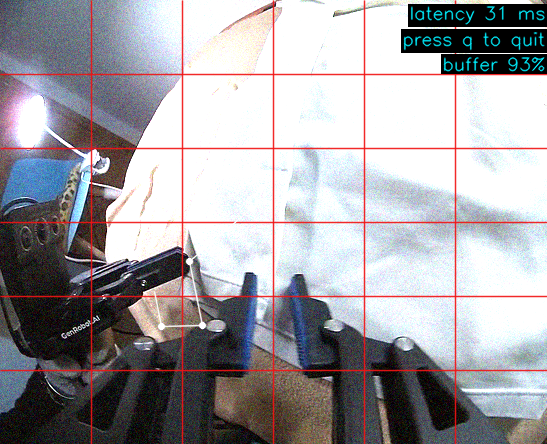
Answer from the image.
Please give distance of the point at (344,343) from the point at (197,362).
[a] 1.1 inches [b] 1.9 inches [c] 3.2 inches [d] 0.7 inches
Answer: b
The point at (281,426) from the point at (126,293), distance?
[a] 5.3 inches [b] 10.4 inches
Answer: a
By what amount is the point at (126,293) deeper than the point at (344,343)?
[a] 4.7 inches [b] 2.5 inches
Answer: b
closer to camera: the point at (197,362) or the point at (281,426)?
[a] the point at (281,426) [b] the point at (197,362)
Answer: b
